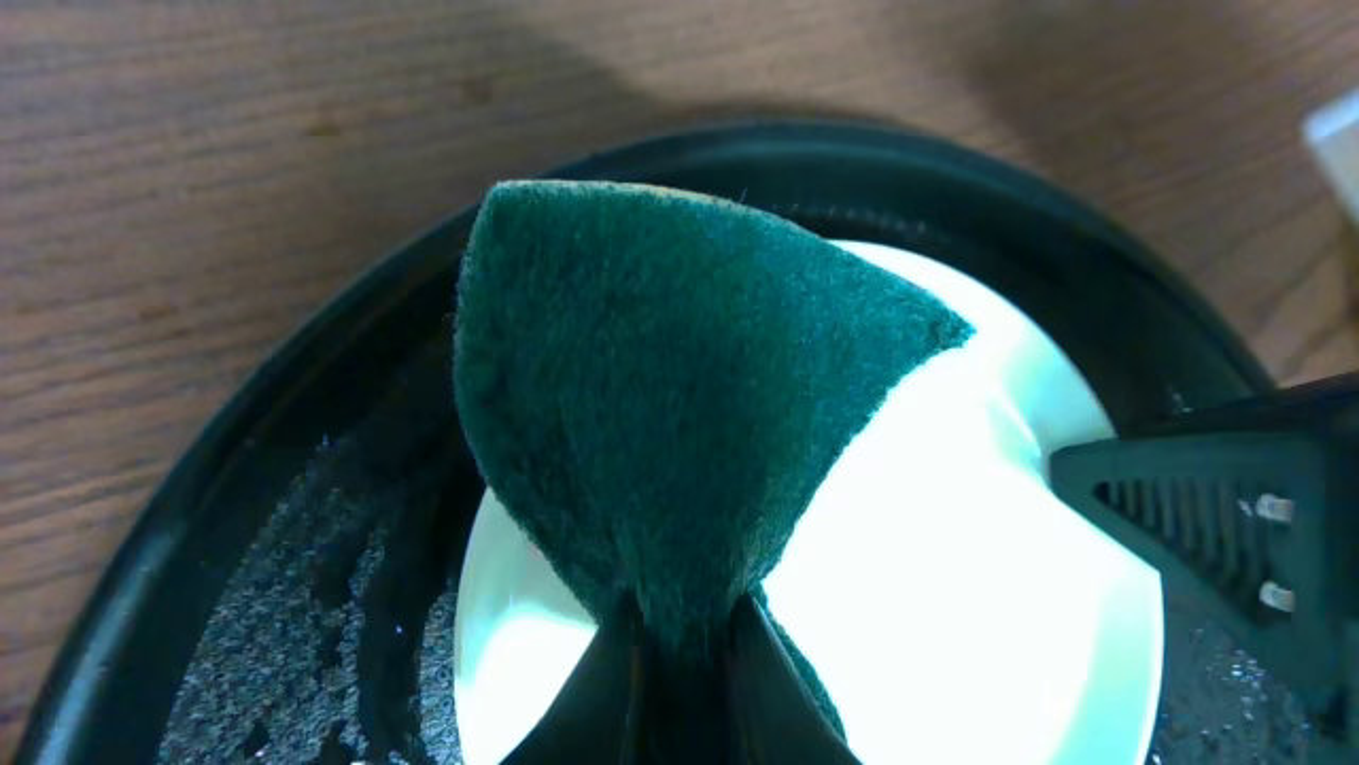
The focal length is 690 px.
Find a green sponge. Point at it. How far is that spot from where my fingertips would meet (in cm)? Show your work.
Where the fingertips would meet: pixel (678, 627), depth ≈ 9.5 cm
Green sponge: pixel (686, 347), depth ≈ 8.9 cm
Ahead = object depth - fingertip depth = 8.9 - 9.5 = -0.6 cm
Right of the fingertips ≈ 0.1 cm
Down from the fingertips ≈ -3.8 cm
Distance = sqrt(ahead^2 + right^2 + down^2) = sqrt((-0.6)^2 + 0.1^2 + (-3.8)^2) = 3.8 cm
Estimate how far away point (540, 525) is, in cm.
9.5
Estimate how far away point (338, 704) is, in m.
0.153
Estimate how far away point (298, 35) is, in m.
0.169
